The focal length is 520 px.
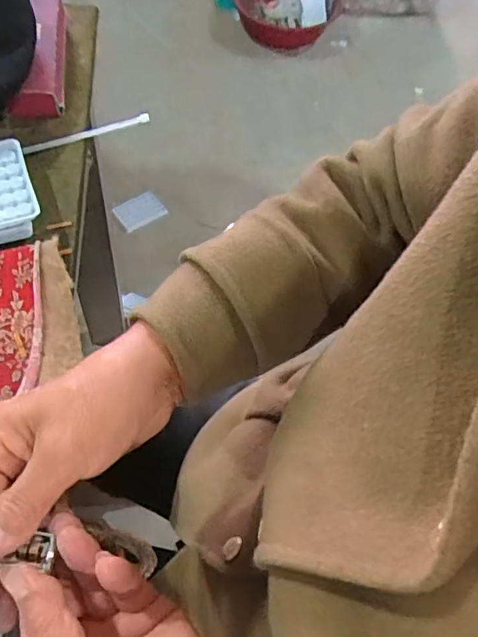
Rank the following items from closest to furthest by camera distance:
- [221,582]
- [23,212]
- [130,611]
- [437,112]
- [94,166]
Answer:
[130,611]
[437,112]
[221,582]
[23,212]
[94,166]

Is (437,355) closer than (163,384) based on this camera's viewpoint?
Yes

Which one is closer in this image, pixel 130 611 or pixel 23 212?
pixel 130 611

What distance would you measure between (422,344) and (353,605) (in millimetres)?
110

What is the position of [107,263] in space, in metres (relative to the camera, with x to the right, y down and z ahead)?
(-0.224, -0.094, 0.875)

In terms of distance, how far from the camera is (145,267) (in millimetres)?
1303

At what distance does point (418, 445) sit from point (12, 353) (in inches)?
11.34

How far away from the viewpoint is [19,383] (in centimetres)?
35.9

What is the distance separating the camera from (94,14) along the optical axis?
604 mm

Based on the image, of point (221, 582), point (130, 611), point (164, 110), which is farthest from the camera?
point (164, 110)

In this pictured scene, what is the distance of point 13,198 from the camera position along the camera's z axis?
425 millimetres

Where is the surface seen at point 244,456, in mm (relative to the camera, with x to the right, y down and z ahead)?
(3, 105, 398)

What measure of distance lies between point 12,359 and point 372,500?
0.887 ft

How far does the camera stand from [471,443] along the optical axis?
14.4 cm

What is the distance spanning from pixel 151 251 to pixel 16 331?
0.955 metres

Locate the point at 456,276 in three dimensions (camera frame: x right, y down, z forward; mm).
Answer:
(78, -15, 196)

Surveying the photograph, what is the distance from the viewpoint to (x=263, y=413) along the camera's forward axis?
0.416 metres

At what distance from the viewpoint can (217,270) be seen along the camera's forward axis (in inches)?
11.14

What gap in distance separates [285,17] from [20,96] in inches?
57.40

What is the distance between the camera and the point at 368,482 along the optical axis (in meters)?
0.217

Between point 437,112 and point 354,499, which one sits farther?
point 437,112

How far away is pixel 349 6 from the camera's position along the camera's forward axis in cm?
170.3

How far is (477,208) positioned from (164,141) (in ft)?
4.387
